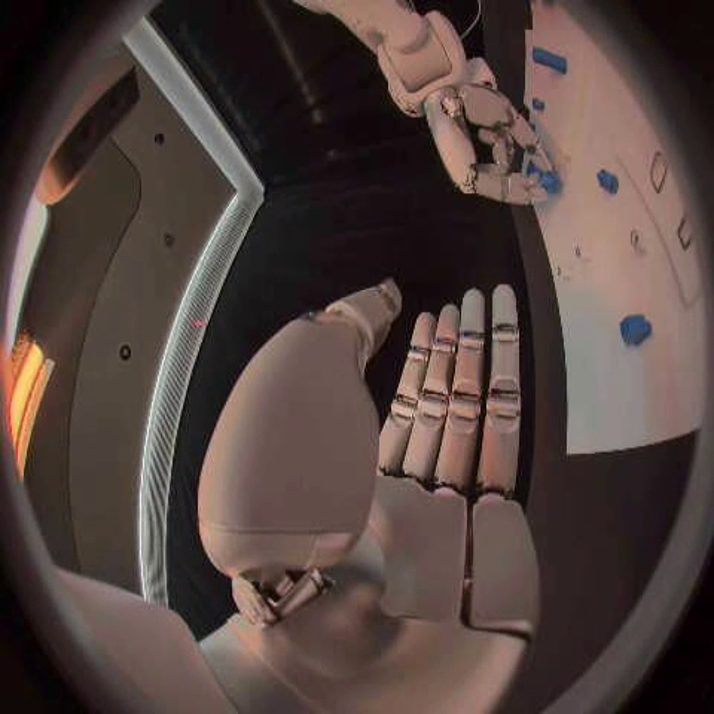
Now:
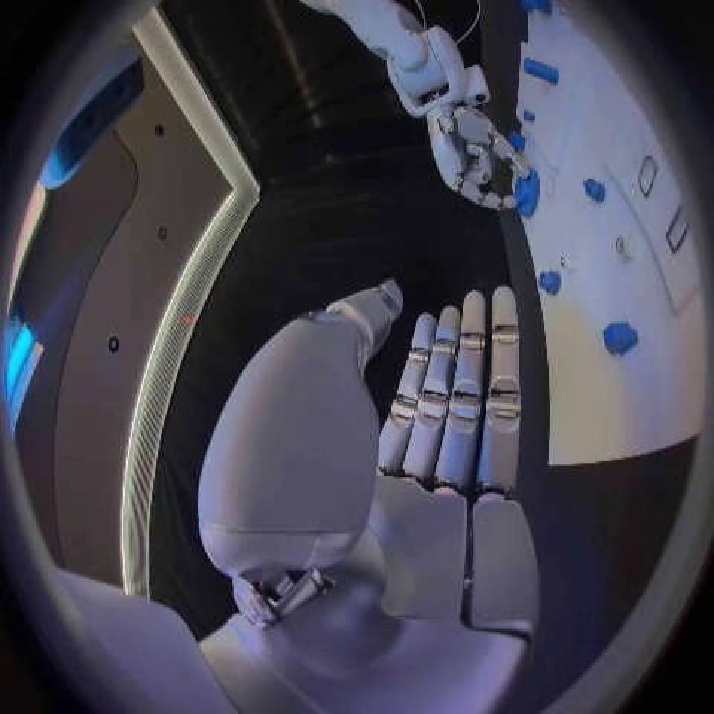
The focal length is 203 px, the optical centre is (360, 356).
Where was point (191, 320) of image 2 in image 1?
[201, 323]
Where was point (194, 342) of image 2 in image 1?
[204, 345]
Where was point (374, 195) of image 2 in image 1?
[378, 189]
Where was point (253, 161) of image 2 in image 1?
[256, 161]
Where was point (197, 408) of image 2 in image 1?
[209, 409]
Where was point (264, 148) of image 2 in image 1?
[265, 147]
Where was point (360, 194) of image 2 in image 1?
[365, 188]
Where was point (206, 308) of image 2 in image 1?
[215, 310]
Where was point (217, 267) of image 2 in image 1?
[225, 268]
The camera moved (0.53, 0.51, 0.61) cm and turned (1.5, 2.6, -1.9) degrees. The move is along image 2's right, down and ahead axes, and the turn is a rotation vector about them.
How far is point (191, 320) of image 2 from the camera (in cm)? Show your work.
Match in image 1: (201, 323)
Lens distortion: too large to triangulate
Estimated depth ≈ 98.8 cm
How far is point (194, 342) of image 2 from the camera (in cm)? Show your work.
Match in image 1: (204, 345)
Lens distortion: too large to triangulate
Estimated depth ≈ 98.6 cm
